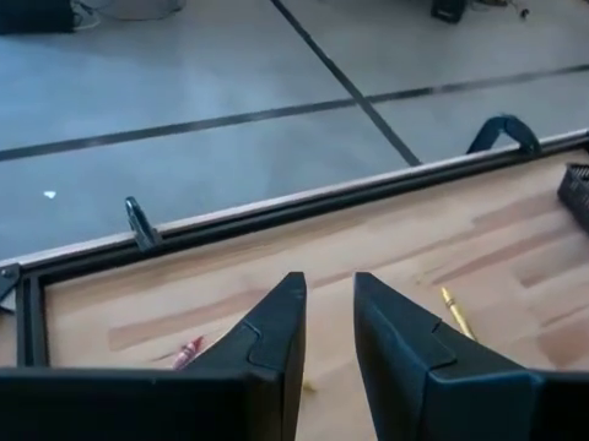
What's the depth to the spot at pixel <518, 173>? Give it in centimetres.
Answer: Estimated at 63.1 centimetres.
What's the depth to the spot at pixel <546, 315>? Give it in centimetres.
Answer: Estimated at 46.1 centimetres.
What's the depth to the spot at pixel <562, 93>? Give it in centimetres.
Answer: Estimated at 285.6 centimetres.
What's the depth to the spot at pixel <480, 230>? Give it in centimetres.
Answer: Estimated at 53.7 centimetres.
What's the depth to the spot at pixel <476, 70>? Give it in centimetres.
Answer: Estimated at 289.1 centimetres.
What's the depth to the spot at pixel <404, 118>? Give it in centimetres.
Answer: Estimated at 233.1 centimetres.
